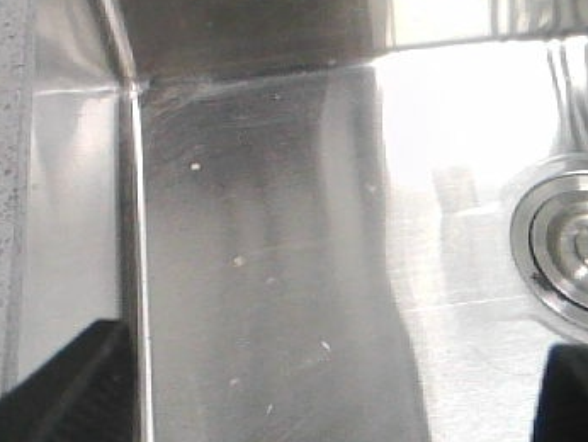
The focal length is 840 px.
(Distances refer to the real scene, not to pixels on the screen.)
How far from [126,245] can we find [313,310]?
11.4 cm

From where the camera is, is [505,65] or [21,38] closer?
[21,38]

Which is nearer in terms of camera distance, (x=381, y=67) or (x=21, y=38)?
(x=21, y=38)

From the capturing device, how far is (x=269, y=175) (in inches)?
20.36

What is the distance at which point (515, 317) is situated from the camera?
48.7cm

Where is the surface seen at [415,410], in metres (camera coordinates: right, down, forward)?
(0.065, 0.101, 0.459)

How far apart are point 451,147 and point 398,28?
0.289ft

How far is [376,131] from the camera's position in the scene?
1.765 feet

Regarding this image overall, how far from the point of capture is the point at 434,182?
0.524 metres

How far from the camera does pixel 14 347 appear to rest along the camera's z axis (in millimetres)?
256

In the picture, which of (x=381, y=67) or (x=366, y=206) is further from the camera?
(x=381, y=67)

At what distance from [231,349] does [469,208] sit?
0.560 feet

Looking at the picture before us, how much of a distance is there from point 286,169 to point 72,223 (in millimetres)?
194

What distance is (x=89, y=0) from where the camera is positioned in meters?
0.448

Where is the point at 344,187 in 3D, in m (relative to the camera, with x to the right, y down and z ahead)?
(0.031, -0.021, 0.517)

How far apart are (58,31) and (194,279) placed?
6.86 inches

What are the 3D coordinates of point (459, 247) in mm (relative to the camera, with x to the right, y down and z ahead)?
(100, 15, 505)

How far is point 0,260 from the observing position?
0.877ft

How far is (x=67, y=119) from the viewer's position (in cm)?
36.5

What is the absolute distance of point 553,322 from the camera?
1.600 feet

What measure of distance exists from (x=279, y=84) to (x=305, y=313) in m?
0.160

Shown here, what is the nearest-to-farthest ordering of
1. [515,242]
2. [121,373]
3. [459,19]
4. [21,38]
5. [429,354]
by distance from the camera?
1. [121,373]
2. [21,38]
3. [429,354]
4. [515,242]
5. [459,19]

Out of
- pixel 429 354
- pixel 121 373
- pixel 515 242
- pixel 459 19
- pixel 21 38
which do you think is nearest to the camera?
pixel 121 373
